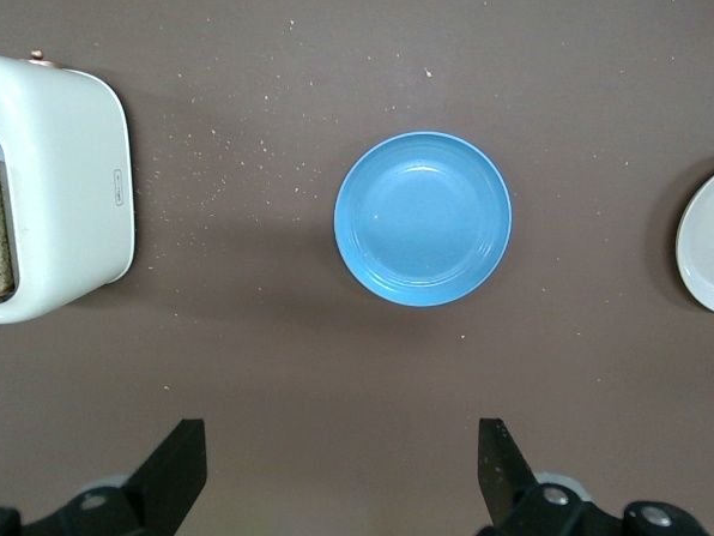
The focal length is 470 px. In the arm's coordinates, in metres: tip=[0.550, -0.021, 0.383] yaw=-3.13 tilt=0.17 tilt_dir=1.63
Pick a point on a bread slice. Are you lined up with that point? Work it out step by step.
Bread slice: pixel (0, 283)
Going straight down, the gripper lands at: (360, 221)
Offset right in the picture ≈ -0.292 m
Offset up in the picture ≈ -0.013 m
Picture right, in the arm's axes = (cos(yaw), sin(yaw)) = (cos(-3.13), sin(-3.13)) = (-1.000, -0.012)
Picture up, in the arm's axes = (-sin(yaw), cos(yaw)) = (0.012, -1.000)
Move = offset right * picture right + offset up * picture up = -0.292 * (-1.000, -0.012) + (-0.013) * (0.012, -1.000) = (0.292, 0.017) m
Target = tip + move = (0.550, -0.021) + (0.292, 0.017) = (0.842, -0.004) m
Distance to move = sqrt(0.292^2 + 0.017^2) = 0.292 m
Lined up (within 0.02 m)? 0.292 >= 0.02, so no
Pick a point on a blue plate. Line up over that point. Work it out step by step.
Blue plate: pixel (423, 215)
Going straight down, the gripper lands at: (360, 221)
Offset right in the picture ≈ 0.072 m
Offset up in the picture ≈ 0.004 m
Picture right, in the arm's axes = (cos(yaw), sin(yaw)) = (cos(-3.13), sin(-3.13)) = (-1.000, -0.012)
Picture up, in the arm's axes = (-sin(yaw), cos(yaw)) = (0.012, -1.000)
Move = offset right * picture right + offset up * picture up = 0.072 * (-1.000, -0.012) + 0.004 * (0.012, -1.000) = (-0.072, -0.005) m
Target = tip + move = (0.550, -0.021) + (-0.072, -0.005) = (0.478, -0.026) m
Distance to move = sqrt((-0.072)^2 + (-0.005)^2) = 0.072 m
Lined up to begin with (within 0.02 m)? 0.072 >= 0.02, so no
